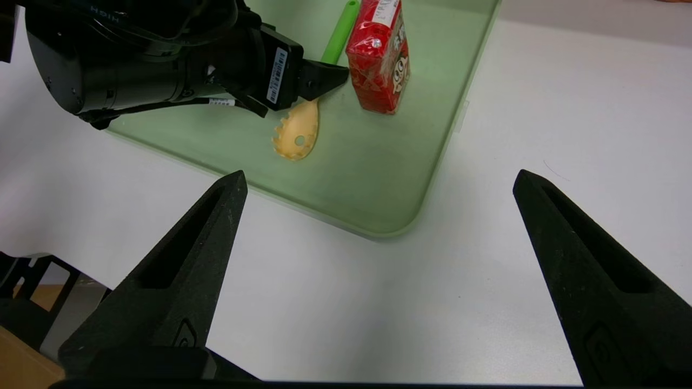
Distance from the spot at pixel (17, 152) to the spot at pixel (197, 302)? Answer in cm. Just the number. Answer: 51.4
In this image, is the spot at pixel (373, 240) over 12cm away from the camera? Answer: Yes.
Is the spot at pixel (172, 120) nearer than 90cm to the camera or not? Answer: Yes.
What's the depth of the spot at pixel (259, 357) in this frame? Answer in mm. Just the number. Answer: 292
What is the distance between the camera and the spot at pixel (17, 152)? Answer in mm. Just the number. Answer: 426
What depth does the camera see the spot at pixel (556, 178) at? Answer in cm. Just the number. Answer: 27.0
